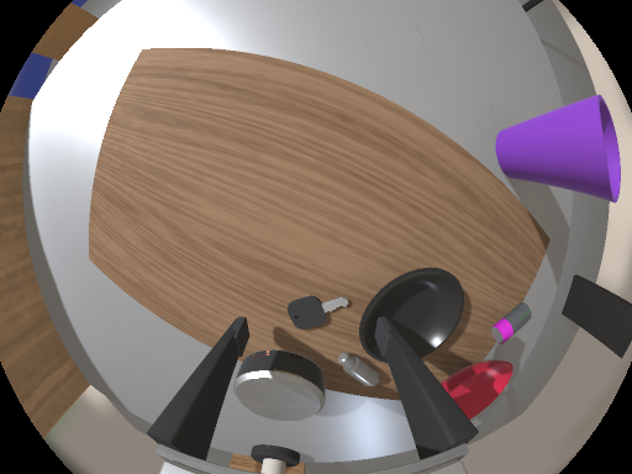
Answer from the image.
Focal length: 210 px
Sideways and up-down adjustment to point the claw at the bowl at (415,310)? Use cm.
9 cm right and 1 cm up

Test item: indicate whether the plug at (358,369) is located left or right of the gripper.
right

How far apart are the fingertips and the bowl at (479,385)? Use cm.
28 cm

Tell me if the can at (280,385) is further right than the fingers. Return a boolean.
false

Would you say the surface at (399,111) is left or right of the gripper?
right

